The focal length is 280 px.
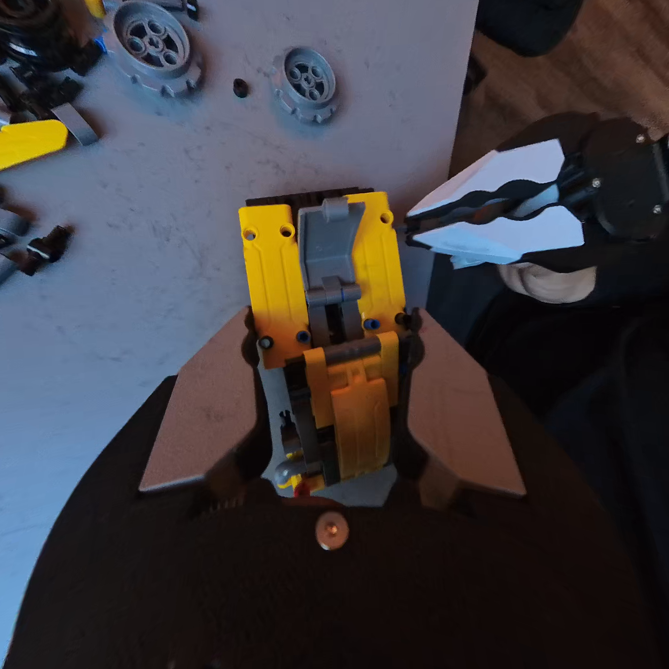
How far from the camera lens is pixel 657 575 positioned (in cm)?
16.8

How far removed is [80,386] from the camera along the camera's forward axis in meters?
0.12

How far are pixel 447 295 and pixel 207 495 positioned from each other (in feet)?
1.03

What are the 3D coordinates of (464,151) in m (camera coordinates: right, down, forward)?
(0.520, -0.729, 1.118)

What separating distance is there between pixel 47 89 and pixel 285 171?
0.342ft

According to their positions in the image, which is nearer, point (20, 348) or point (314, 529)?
point (314, 529)

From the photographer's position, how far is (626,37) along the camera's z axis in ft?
5.19

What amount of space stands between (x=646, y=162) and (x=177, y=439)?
27.6cm

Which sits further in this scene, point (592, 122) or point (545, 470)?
point (592, 122)

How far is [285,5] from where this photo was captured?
0.17m

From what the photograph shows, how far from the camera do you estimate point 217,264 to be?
0.15 metres

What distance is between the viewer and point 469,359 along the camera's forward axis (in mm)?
95

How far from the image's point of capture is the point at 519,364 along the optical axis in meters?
0.28

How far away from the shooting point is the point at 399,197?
0.623ft

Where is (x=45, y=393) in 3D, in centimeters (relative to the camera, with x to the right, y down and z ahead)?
(-12.4, 2.6, 12.0)

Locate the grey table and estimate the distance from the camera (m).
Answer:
[181, 217], 0.142 m

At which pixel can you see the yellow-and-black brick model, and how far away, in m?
(325,289), 0.126 m

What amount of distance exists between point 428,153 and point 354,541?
232 mm
